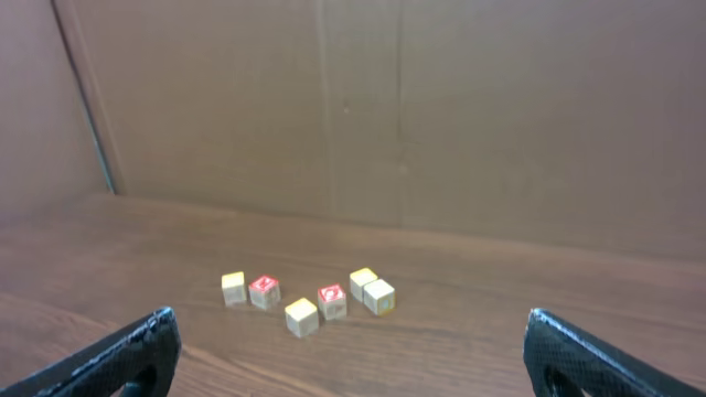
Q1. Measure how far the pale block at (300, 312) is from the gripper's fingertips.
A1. 36.3 centimeters.

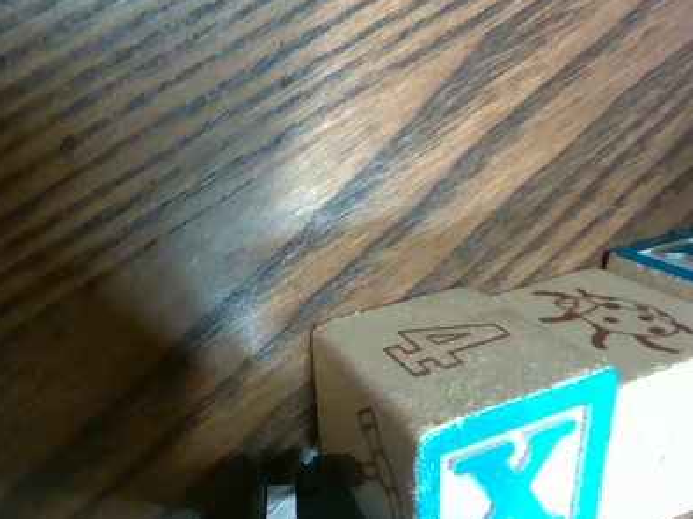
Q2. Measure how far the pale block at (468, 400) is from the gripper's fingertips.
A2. 4.1 centimeters.

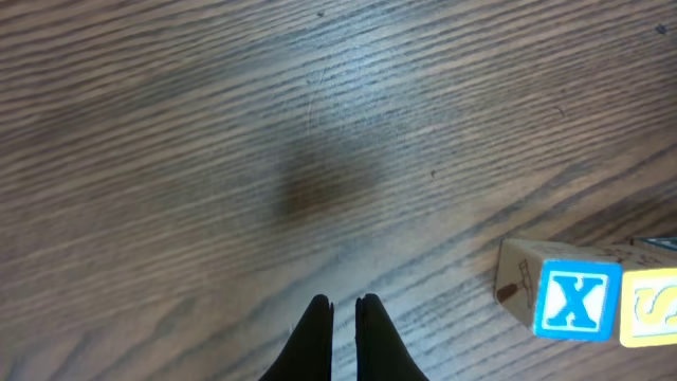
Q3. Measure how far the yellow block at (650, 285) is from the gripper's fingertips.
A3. 11.8 centimeters.

